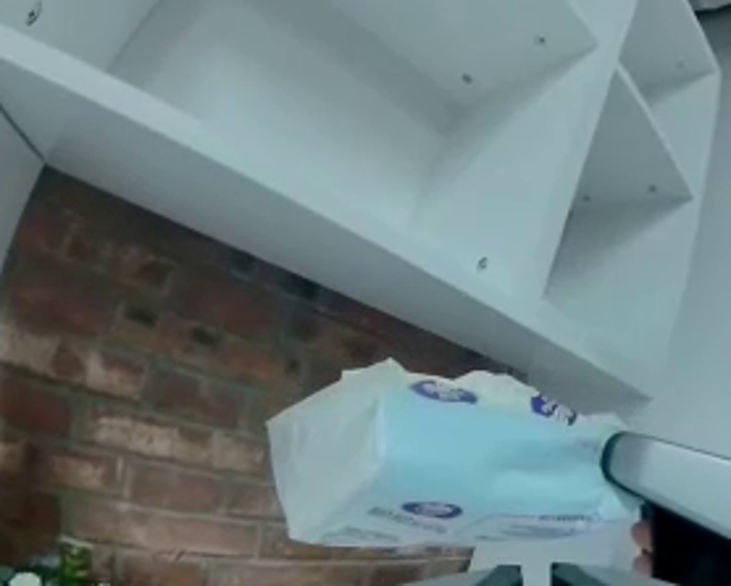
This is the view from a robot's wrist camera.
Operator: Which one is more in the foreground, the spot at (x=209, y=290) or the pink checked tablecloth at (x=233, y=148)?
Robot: can't see any pink checked tablecloth
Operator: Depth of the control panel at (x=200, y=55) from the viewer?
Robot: no control panel in this image
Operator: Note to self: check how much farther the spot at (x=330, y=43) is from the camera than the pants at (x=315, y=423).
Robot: pants not visible
